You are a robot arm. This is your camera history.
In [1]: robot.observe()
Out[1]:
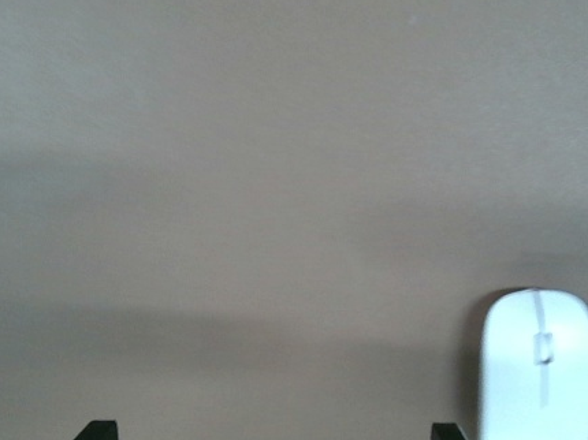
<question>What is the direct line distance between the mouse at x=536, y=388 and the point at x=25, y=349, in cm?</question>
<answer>26.1</answer>
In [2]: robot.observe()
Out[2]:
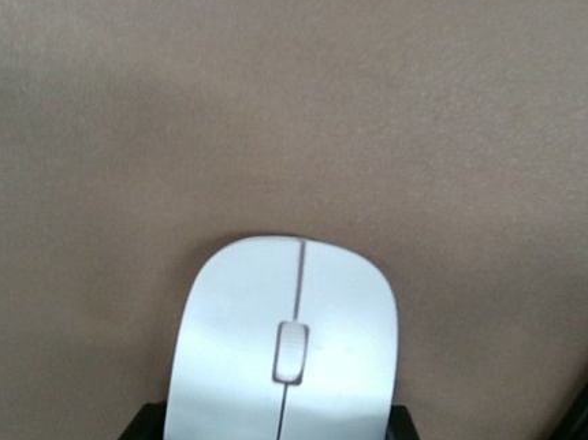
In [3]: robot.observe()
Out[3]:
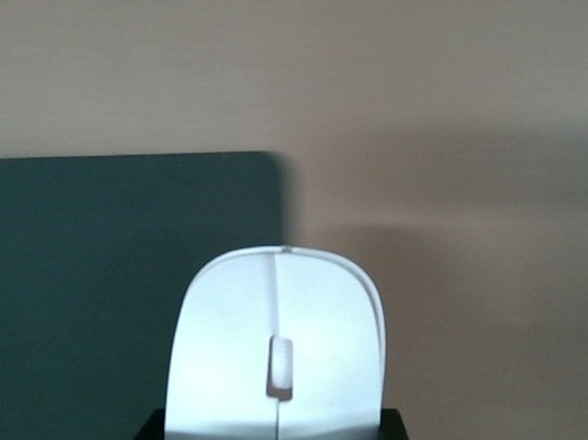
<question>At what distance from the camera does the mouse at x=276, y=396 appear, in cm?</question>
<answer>13.1</answer>
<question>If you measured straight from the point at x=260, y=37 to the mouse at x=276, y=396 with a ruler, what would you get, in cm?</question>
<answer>13.8</answer>
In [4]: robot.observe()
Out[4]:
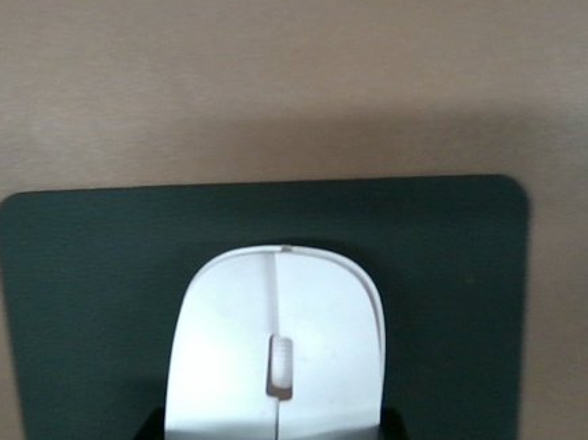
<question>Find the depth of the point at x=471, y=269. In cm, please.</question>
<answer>16.4</answer>
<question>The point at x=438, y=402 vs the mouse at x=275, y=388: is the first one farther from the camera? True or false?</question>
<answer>True.</answer>
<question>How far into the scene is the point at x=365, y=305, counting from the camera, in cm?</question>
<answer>13.9</answer>
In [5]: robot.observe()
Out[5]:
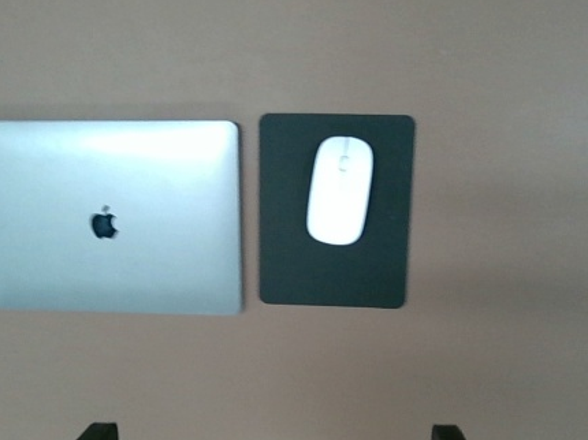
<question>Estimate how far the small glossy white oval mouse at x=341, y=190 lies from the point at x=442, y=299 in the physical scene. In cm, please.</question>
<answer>16.7</answer>
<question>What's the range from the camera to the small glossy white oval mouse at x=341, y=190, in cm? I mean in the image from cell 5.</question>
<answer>55.1</answer>
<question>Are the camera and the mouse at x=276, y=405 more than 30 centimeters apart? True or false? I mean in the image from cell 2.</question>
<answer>False.</answer>
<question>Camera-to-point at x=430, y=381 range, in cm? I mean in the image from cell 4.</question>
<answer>16.8</answer>
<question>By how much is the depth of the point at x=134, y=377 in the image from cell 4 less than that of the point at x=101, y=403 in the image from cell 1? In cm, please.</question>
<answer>11.2</answer>
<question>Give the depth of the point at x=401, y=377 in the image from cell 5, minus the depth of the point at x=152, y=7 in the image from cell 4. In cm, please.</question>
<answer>44.0</answer>
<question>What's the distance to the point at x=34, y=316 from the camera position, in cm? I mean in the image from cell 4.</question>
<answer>16.4</answer>
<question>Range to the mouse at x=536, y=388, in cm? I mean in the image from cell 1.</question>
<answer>25.1</answer>
